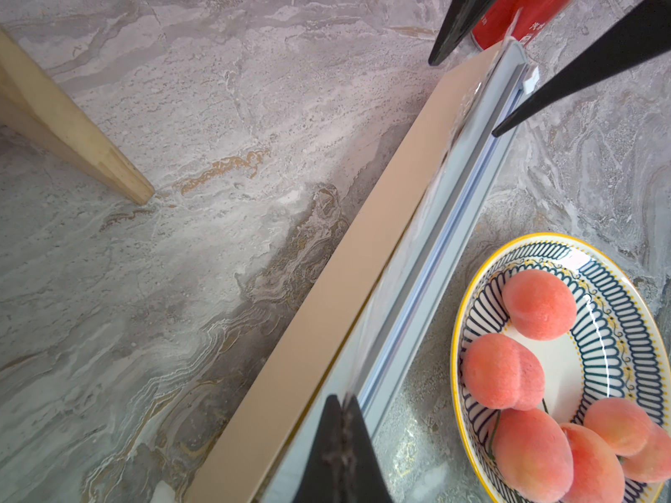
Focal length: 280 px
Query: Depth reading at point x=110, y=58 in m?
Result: 0.210
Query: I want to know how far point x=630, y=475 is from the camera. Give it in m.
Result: 0.203
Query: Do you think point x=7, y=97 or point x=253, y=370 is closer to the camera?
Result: point x=7, y=97
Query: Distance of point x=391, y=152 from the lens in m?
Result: 0.249
